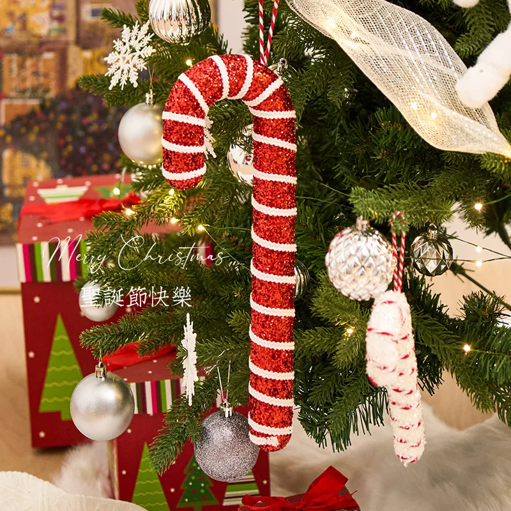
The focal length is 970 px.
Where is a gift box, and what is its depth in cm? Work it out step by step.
Position in the image: (57, 297)
Edge pixels: (47, 446), (64, 180)
Size in pixels = √((64 − 47)² + (446 − 180)²) = 267 px
Real size ≈ 32.2 cm
Distance = focal length × real size / size in pixels = 970 × 32.2 / 267 = 117.0 cm
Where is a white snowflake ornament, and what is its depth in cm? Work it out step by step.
Position in the image: (190, 360)
Edge pixels: (189, 314), (190, 405)
Size in pixels = √((190 − 189)² + (405 − 314)²) = 91 px
Real size ≈ 7.8 cm
Distance = focal length × real size / size in pixels = 970 × 7.8 / 91 = 83.1 cm
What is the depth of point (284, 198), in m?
0.734
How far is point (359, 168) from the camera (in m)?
0.831
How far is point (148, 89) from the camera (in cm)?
93.4
